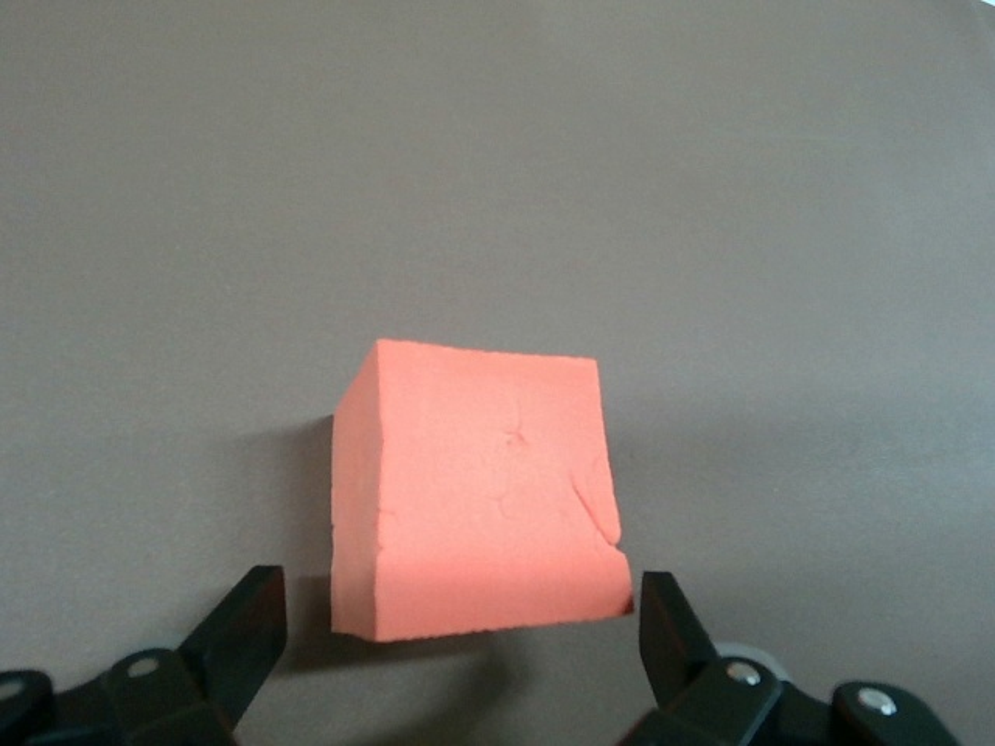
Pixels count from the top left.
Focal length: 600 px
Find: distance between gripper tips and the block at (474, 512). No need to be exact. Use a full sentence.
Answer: The block at (474, 512) lies roughly 5 cm from the fingertips.
